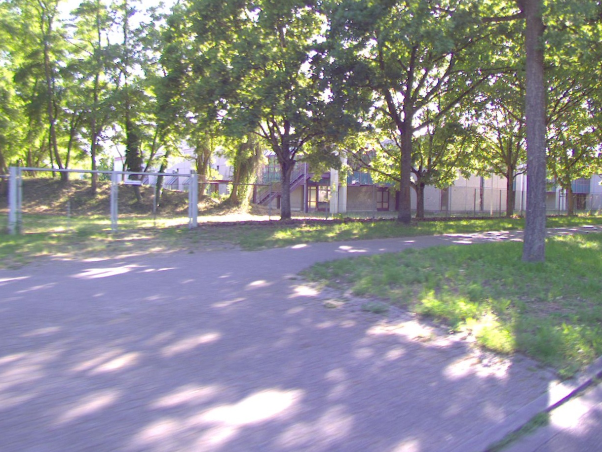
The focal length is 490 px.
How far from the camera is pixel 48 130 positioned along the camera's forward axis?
30.9 meters

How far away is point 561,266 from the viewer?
356 inches

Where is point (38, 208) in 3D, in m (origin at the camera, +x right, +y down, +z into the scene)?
(-14.92, -0.98, 27.50)

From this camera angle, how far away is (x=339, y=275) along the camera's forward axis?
8.29m

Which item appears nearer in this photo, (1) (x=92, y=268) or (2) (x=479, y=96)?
(1) (x=92, y=268)

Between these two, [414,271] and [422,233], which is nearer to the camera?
[414,271]

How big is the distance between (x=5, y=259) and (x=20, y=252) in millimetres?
686

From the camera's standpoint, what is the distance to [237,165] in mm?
35393

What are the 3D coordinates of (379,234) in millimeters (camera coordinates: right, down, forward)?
(2371, 244, 14843)

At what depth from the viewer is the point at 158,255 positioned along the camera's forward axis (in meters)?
10.1

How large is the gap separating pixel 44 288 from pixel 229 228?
8.81 metres

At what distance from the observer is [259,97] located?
1485 centimetres

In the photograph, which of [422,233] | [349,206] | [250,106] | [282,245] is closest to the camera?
[282,245]

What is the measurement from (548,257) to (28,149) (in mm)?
40763

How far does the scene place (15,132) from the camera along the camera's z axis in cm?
3309

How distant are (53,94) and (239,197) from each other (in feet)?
45.1

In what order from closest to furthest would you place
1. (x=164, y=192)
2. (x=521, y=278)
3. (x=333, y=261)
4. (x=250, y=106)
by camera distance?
(x=521, y=278), (x=333, y=261), (x=250, y=106), (x=164, y=192)

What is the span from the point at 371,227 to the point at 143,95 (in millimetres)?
15843

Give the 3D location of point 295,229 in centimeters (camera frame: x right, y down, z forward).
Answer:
(-16, 11, 1483)

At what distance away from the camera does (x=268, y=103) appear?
13.4 m

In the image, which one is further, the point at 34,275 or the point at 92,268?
the point at 92,268

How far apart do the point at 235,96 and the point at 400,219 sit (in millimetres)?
8254

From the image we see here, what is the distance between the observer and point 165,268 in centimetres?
855
